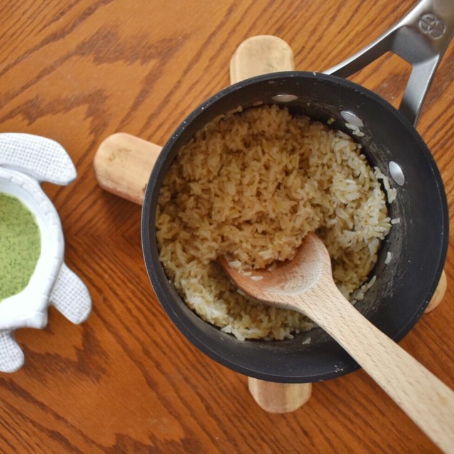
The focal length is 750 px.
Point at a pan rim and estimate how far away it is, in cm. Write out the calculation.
Position in the image: (156, 265)
Edge pixels: (159, 299), (426, 148)
Size in pixels = √((426 − 159)² + (299 − 148)²) = 307 px
Actual size ≈ 18.2 cm
Depth = focal length × actual size / size in pixels = 750 × 18.2 / 307 = 44.5 cm
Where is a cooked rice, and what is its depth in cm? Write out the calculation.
Position in the image: (265, 213)
Edge pixels: (163, 265), (366, 161)
Size in pixels = √((366 − 163)² + (265 − 161)²) = 228 px
Actual size ≈ 15.2 cm
Depth = focal length × actual size / size in pixels = 750 × 15.2 / 228 = 50.0 cm
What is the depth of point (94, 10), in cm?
57.1
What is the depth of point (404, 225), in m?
0.487
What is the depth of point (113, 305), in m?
0.574
